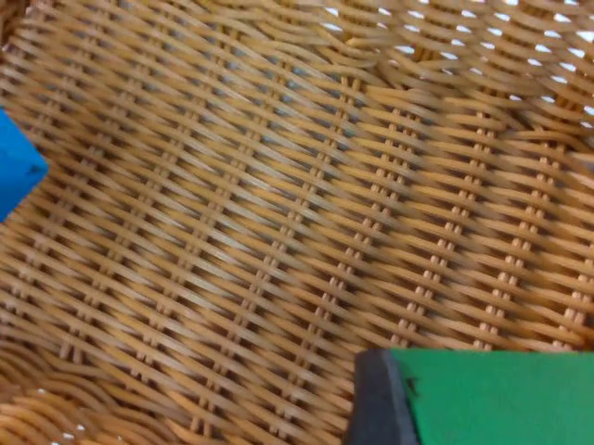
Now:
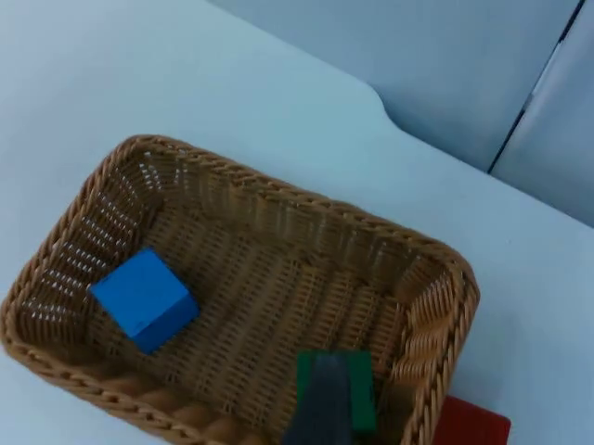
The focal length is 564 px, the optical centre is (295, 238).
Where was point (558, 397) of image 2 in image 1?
out of view
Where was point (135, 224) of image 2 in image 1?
out of view
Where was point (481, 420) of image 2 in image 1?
out of view
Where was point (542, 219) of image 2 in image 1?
out of view
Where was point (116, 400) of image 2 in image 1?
out of view
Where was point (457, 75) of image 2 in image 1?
out of view
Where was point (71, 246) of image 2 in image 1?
out of view
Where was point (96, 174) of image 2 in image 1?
out of view
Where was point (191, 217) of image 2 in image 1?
out of view
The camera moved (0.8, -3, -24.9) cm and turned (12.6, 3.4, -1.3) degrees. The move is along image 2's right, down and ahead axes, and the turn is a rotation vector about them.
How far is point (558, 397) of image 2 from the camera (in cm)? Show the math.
In image 1: out of view, so can't triangulate
Estimated depth ≈ 41.5 cm
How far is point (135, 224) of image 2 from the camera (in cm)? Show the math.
In image 1: out of view, so can't triangulate
Estimated depth ≈ 46.5 cm
